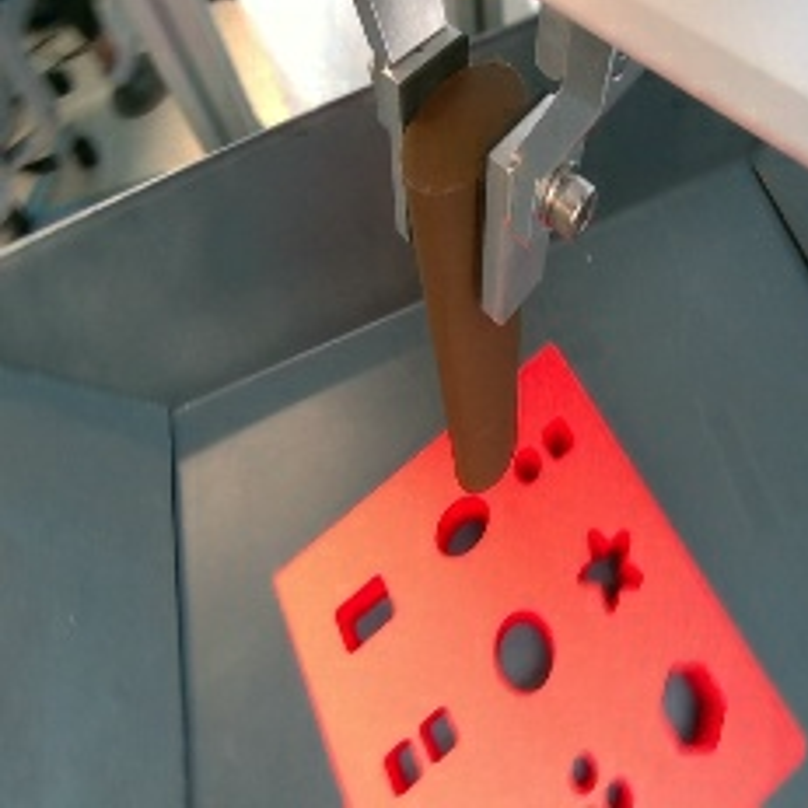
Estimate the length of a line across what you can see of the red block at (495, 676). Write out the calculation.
Actual size ~ 23.1 cm
Opposite edges: (336, 777), (688, 554)
Size in pixels = sqrt((688 - 336)**2 + (777 - 554)**2) = 417 px
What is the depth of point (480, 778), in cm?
30.6
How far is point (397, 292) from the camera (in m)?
0.46
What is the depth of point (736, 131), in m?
0.45
